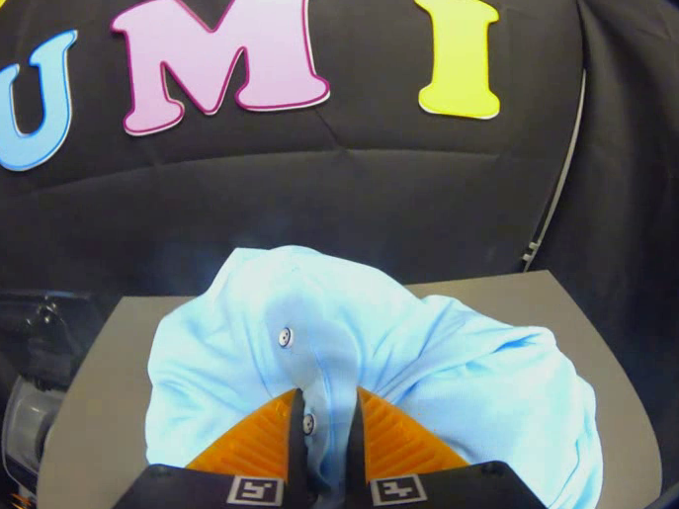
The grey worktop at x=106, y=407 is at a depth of 13.9 cm.
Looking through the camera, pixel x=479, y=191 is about 58.9 cm away.
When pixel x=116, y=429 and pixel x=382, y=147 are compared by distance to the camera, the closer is pixel x=116, y=429.
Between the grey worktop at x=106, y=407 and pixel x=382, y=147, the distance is 54.4 cm.
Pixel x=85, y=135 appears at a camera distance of 42.1 cm.
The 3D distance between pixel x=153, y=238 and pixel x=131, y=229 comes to 5.2 cm.
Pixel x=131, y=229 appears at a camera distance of 54.9 cm.
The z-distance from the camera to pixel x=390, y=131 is 50.8 cm.
